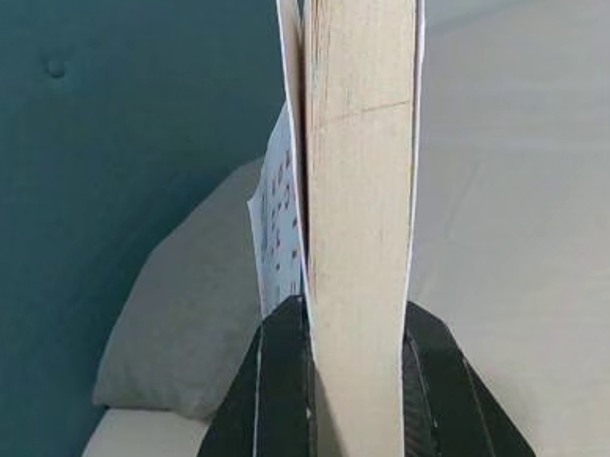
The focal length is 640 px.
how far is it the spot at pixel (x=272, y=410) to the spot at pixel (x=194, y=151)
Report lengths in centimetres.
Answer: around 86.1 cm
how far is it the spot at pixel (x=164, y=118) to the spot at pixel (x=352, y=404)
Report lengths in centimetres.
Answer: around 83.5 cm
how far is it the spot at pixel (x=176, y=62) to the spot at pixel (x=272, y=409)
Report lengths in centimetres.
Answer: around 87.4 cm
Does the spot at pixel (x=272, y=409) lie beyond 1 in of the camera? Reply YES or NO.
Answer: YES
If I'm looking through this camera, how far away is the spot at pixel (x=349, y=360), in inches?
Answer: around 3.5 in
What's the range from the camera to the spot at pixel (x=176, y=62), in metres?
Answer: around 0.897 m
